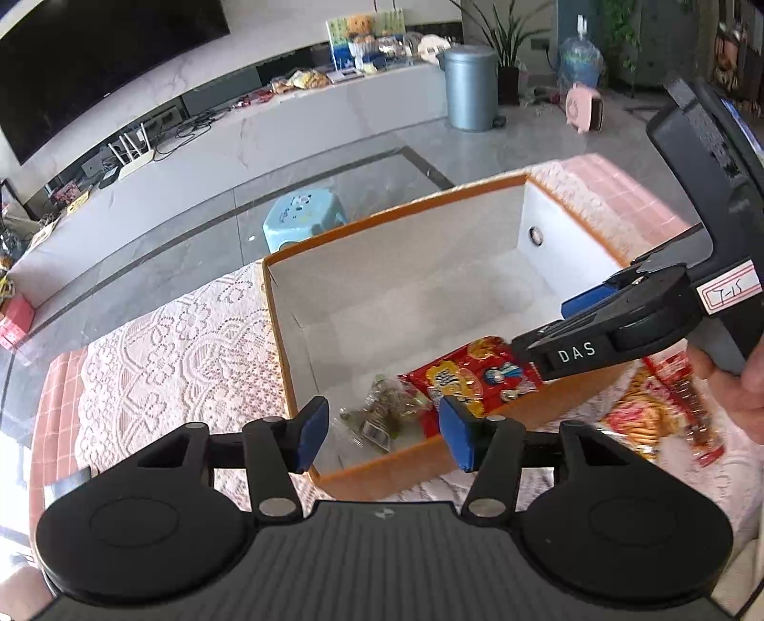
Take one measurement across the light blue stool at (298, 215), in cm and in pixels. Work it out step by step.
Physical span ≈ 23.9 cm
Opposite edges: (263, 230), (339, 199)
Apparent span = √((339 − 263)² + (230 − 199)²) = 82 px
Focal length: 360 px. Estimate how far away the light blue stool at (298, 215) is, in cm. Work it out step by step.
Distance = focal length × physical span ÷ apparent span = 360 × 23.9 ÷ 82 = 104.9 cm
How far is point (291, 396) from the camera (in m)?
0.22
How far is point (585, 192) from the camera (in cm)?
47.7
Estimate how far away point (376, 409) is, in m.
0.29
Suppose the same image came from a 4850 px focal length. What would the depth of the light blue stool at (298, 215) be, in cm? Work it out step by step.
Distance = focal length × physical span ÷ apparent span = 4850 × 23.9 ÷ 82 = 1413.6 cm
